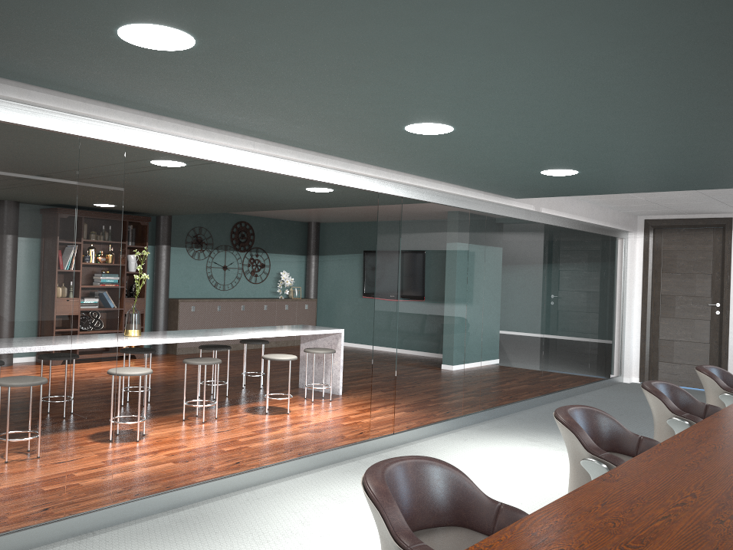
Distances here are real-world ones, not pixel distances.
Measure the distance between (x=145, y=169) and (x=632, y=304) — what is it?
6473mm

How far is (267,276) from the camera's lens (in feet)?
39.0

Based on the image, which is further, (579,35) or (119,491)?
(119,491)

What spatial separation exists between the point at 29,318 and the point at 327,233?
960 centimetres

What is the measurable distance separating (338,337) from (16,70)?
4.92 meters

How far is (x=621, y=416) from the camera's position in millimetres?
6607

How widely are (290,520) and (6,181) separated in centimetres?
212

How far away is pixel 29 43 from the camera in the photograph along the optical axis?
2.33m

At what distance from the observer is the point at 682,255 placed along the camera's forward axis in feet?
28.5

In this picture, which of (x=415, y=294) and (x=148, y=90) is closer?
(x=148, y=90)

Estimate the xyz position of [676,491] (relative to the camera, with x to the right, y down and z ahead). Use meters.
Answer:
(0.86, 0.60, 1.90)

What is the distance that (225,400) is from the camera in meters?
6.70

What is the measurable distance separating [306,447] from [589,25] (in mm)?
3763

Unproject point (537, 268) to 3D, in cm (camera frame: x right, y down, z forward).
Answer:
(174, -7, 693)

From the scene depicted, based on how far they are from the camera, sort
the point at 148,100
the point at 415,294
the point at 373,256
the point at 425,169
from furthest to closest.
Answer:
1. the point at 373,256
2. the point at 415,294
3. the point at 425,169
4. the point at 148,100

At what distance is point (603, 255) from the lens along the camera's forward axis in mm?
8322

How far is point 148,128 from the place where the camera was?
3.38 meters

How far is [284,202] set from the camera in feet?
24.3

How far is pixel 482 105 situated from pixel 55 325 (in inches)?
85.2

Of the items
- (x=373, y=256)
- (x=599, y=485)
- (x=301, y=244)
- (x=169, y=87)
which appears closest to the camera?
(x=599, y=485)

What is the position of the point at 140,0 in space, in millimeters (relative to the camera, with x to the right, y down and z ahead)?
(-642, -780, 1921)

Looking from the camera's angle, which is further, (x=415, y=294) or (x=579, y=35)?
(x=415, y=294)

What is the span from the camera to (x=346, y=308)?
1219 centimetres
